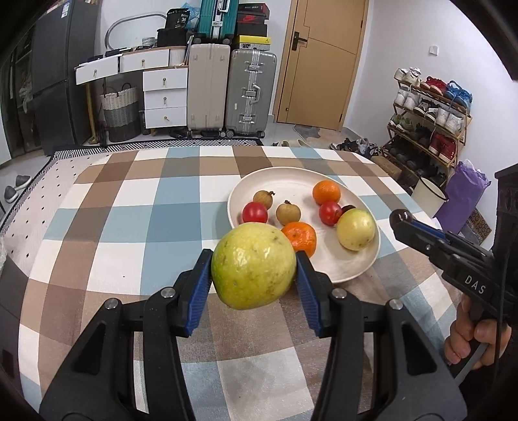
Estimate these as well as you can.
The vector from the large yellow-green fruit at column 254, row 263 to the white plate at column 292, row 185 has a length of 230 mm.
The width of the large yellow-green fruit at column 254, row 263 is 46 mm.
Ranking the large yellow-green fruit at column 254, row 263 and the white plate at column 292, row 185 by depth, the farther comes out as the white plate.
